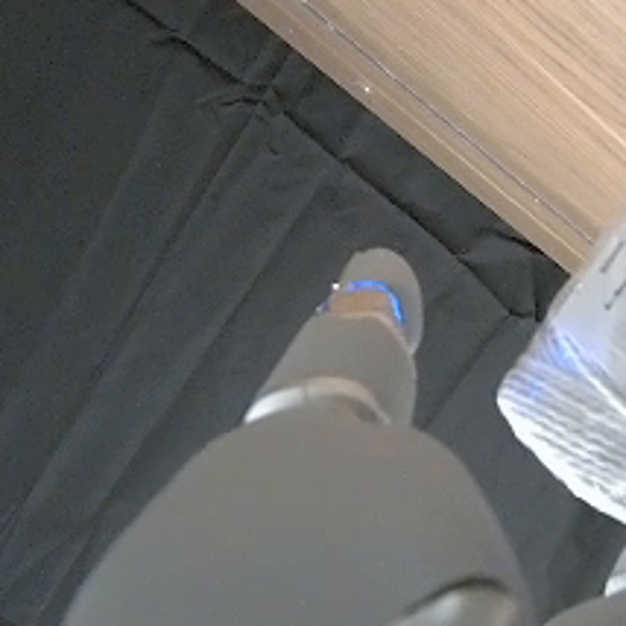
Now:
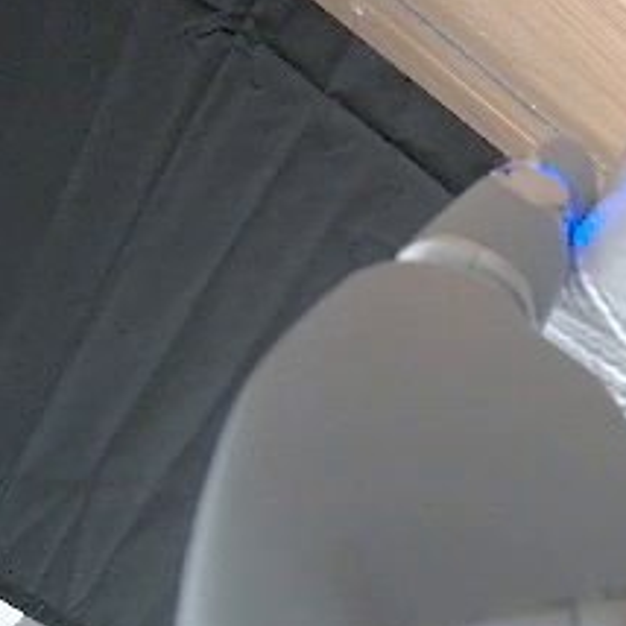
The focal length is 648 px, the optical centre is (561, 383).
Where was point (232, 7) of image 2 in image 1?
[254, 79]
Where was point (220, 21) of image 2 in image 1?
[243, 92]
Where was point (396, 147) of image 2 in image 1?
[401, 210]
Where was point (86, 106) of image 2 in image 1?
[113, 167]
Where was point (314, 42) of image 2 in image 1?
[328, 112]
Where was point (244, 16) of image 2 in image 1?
[264, 87]
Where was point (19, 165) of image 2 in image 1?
[47, 220]
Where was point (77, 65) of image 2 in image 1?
[107, 130]
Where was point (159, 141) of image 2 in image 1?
[179, 200]
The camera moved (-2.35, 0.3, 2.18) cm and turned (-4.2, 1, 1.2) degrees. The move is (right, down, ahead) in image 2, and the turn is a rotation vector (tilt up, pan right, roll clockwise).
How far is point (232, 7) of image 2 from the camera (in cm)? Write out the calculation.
Same point in image 1: (254, 79)
Lens distortion: small, but non-square pixels can throw off triangulation
Estimated depth ≈ 74.3 cm
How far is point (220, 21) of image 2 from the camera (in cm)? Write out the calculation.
Same point in image 1: (243, 92)
Lens distortion: small, but non-square pixels can throw off triangulation
Estimated depth ≈ 74.7 cm
